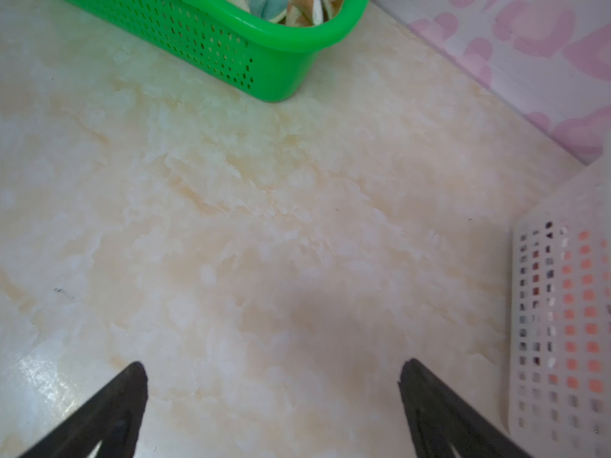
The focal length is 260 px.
Operator: Seen through the front of a slide of this image, which side holds the white basket at column 576, row 312, right or left?
Robot: right
Operator: Would panning the wrist camera slightly right bring the white basket at column 576, row 312 nearer the image centre?
Robot: yes
